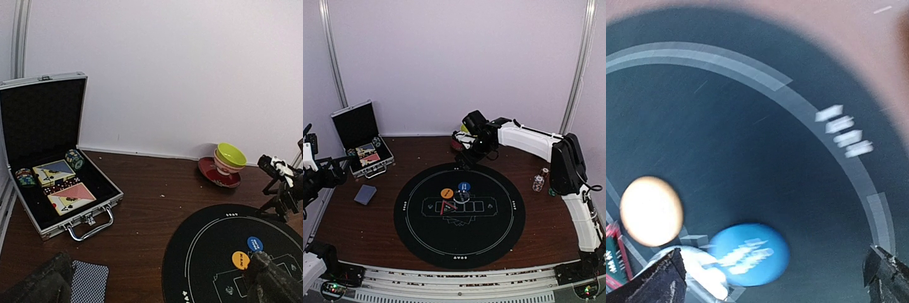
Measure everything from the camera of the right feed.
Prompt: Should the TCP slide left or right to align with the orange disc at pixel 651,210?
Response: Left.

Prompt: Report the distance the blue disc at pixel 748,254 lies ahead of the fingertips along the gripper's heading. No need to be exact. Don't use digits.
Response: Three centimetres.

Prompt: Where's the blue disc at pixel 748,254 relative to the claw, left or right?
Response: Left.

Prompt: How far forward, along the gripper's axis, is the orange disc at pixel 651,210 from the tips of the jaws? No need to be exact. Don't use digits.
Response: Four centimetres.

